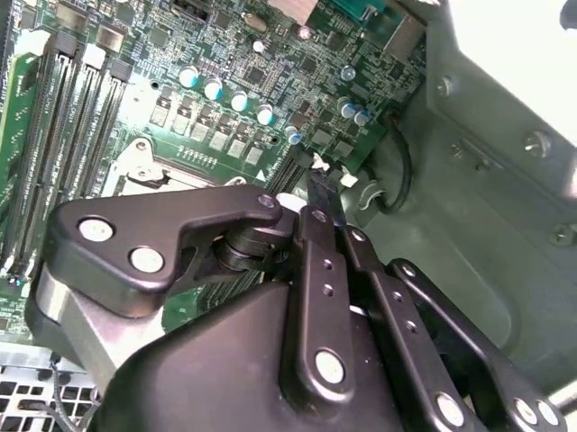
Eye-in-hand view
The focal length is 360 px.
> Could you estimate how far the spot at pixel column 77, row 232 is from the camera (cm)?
6.9cm
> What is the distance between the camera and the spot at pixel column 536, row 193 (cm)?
12.0cm
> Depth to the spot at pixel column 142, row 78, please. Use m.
0.165m
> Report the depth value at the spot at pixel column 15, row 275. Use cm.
20.3cm
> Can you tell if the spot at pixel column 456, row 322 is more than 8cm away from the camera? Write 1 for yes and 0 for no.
1
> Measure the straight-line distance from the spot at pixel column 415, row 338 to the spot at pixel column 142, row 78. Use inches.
6.2in
